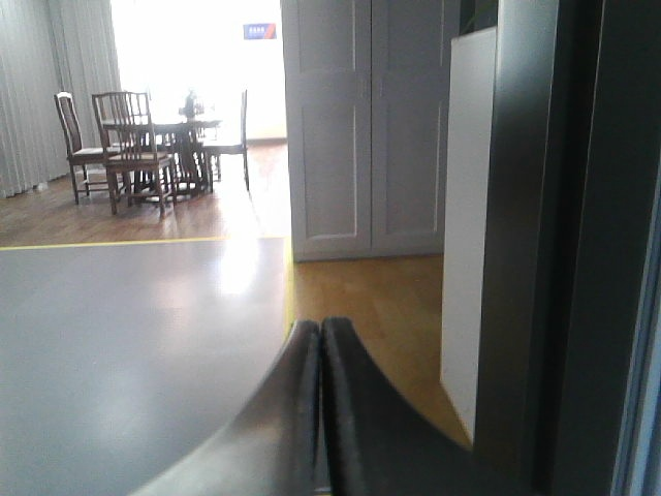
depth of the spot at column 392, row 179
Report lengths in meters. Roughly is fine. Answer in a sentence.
It's 2.5 m away.
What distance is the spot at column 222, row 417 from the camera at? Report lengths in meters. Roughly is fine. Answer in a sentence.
Its depth is about 1.5 m.
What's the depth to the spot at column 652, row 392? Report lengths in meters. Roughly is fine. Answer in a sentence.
It's 0.3 m away.
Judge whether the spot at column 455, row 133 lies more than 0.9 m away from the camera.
yes
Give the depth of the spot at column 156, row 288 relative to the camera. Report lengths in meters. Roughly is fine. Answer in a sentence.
It's roughly 2.5 m from the lens.
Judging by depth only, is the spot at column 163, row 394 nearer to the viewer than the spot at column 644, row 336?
no
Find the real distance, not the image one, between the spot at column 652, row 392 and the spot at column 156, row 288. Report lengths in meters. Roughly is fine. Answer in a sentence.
I get 2.4 m.
